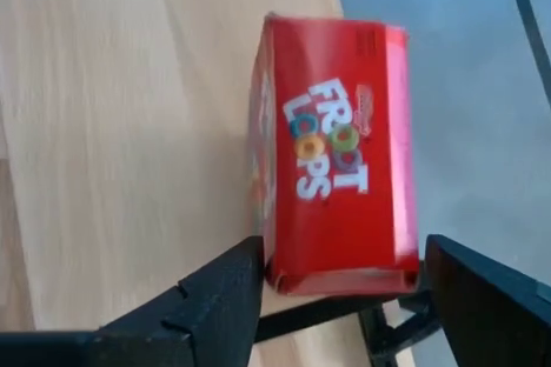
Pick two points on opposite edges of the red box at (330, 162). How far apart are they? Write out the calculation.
True span ≈ 7.0 cm
Opposite edges: (323, 18), (338, 293)
Span in pixels = sqrt((338 - 323)^2 + (293 - 18)^2) = 275 px
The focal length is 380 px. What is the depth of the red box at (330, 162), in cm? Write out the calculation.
Depth = focal length * true span / span in pixels = 380 * 7.0 / 275 = 9.7 cm
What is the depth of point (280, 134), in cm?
9.5
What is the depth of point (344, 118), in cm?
9.6
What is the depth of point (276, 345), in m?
0.344
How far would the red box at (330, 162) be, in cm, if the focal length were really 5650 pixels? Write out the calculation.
Depth = focal length * true span / span in pixels = 5650 * 7.0 / 275 = 143.8 cm
